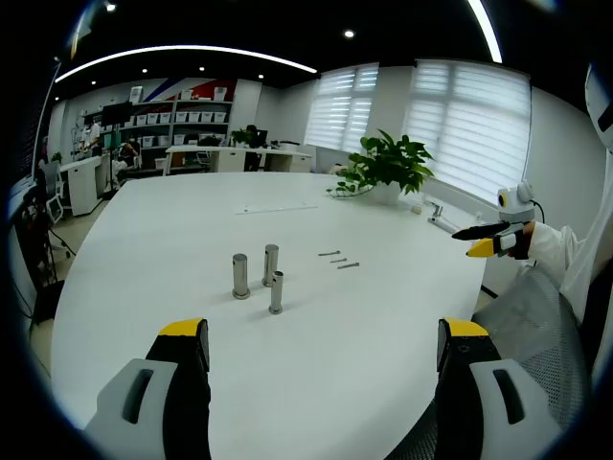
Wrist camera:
In this picture, how far from the camera is pixel <344, 83>, in millimeters? A rough figure will do. Answer in a sentence. -> It's 3066 mm away.
From where the camera is, is pixel <277, 197> the more distant one compared to pixel <214, 120>? -> No.
Distance of pixel <374, 366> from the lens, in millimeters? A rough figure will do. Tell me briefly. -> Somewhere near 200 mm.
Estimate depth: pixel <185, 95>. Give it in millimeters. A rough figure will do. Answer in a sentence. -> Its depth is about 3138 mm.
Please verify whether the lens is less than 970 mm from pixel <380, 234>. -> Yes.
what's the real distance pixel <185, 95> to pixel <374, 366>
Give it in millimeters. A rough figure will do. Tell me briefly. -> Roughly 5526 mm in a straight line.
What is the depth value of pixel <385, 382>, in millimeters? A rough figure will do. Answer in a sentence. -> I'd estimate 179 mm.
Straight-line distance, pixel <214, 120> to pixel <385, 382>, in millimeters? A rough figure will do. Tell me briefly. -> ~5314 mm
